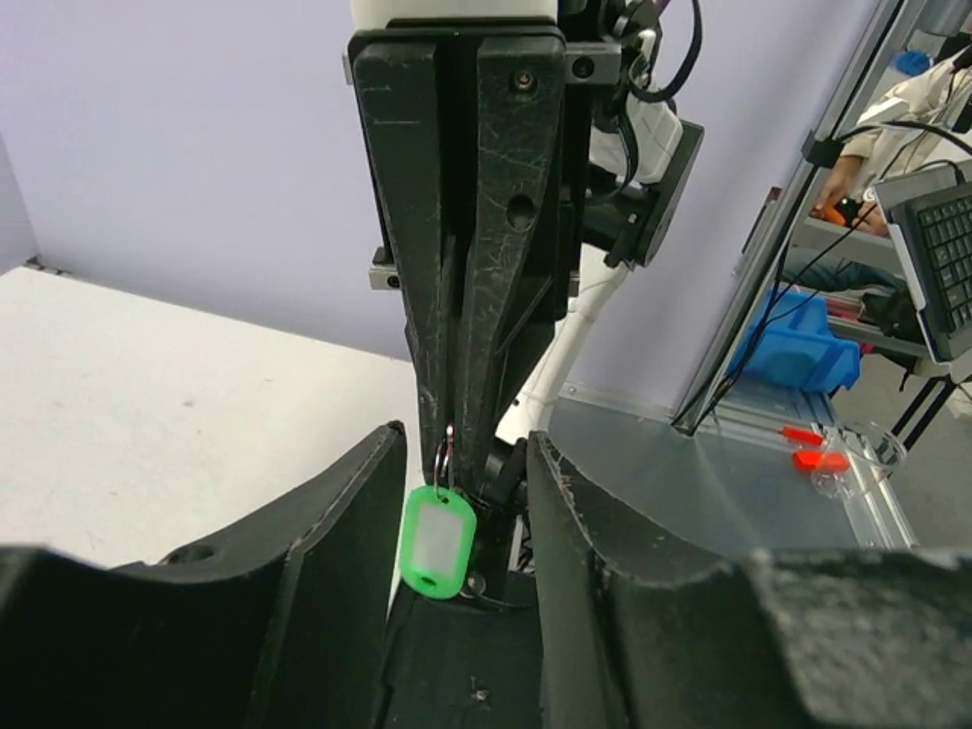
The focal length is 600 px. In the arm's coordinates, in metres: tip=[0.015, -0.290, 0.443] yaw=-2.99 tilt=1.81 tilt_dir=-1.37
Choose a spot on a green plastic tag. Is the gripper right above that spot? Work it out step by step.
Green plastic tag: pixel (441, 517)
Going straight down, the gripper lands at: (440, 536)
Gap right in the image ≈ 0.000 m
Gap up in the image ≈ 0.004 m
Image right, in the arm's axes = (cos(yaw), sin(yaw)) = (cos(-2.99), sin(-2.99)) = (-0.989, -0.151)
Image up, in the arm's axes = (-sin(yaw), cos(yaw)) = (0.151, -0.989)
Move = gap right · image right + gap up · image up = 0.000 · (-0.989, -0.151) + 0.004 · (0.151, -0.989) = (0.001, -0.004) m
Target = tip + move = (0.015, -0.290) + (0.001, -0.004) = (0.016, -0.294) m
Distance to move = √(0.001² + (-0.004)²) = 0.004 m
Lined up (within 0.02 m)? 0.004 < 0.02, so yes
